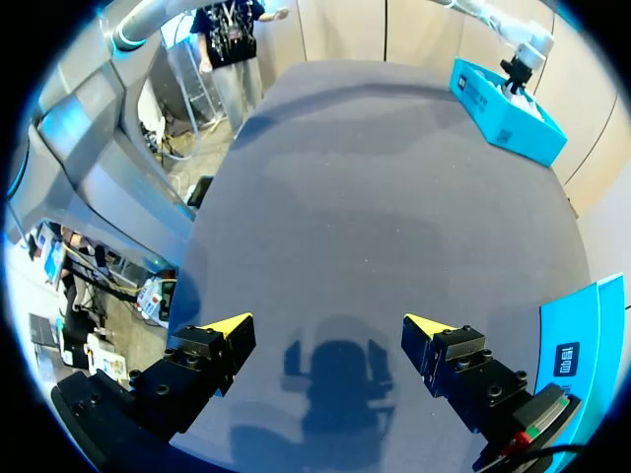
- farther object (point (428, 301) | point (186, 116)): Point (186, 116).
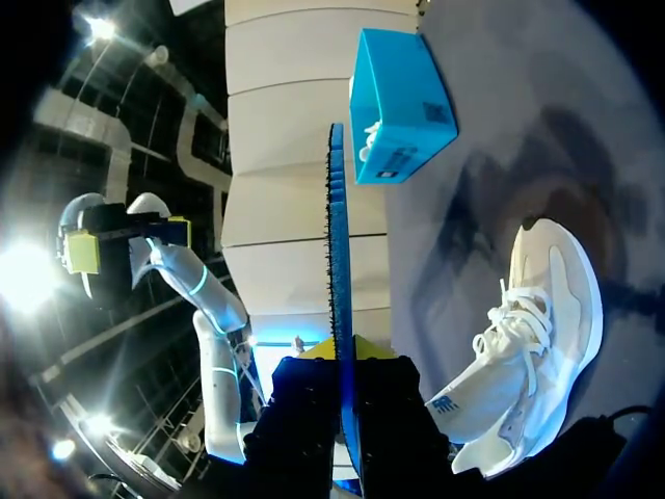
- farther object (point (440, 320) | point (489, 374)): Point (440, 320).
